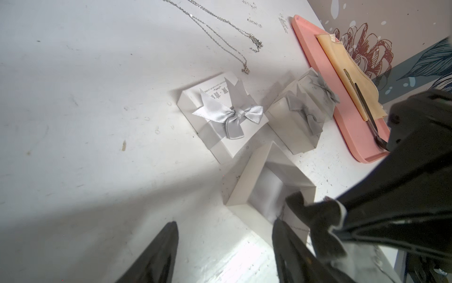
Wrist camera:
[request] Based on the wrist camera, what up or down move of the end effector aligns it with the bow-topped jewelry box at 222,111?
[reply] 40 mm up
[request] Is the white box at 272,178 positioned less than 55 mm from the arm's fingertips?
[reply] Nope
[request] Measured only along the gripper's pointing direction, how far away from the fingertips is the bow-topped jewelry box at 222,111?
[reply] 86 mm
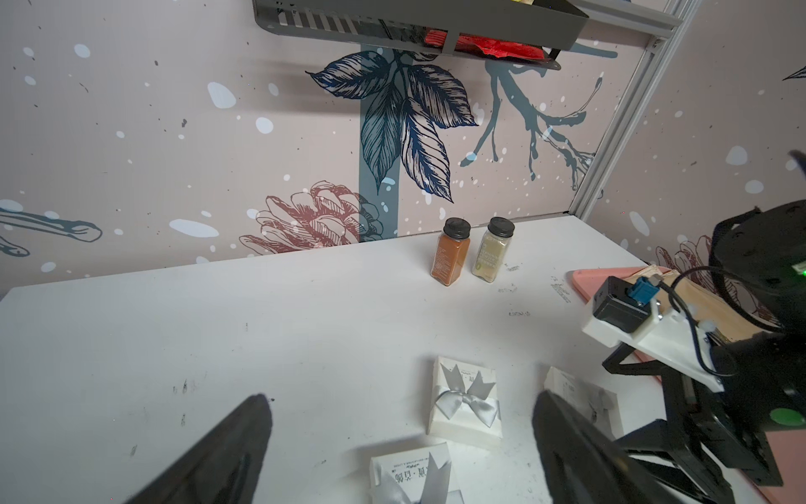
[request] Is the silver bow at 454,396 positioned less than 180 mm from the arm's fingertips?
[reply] Nope
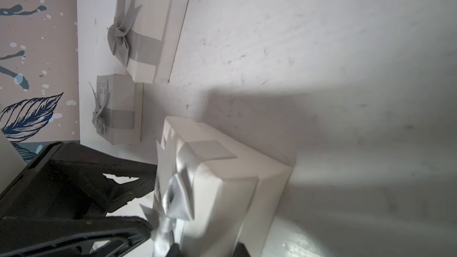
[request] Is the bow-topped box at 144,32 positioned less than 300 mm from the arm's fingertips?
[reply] Yep
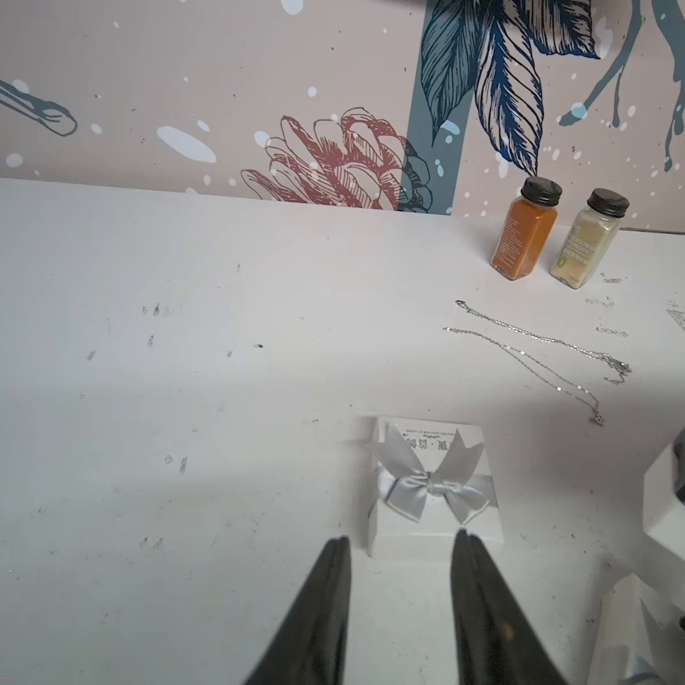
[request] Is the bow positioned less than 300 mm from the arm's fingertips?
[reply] Yep
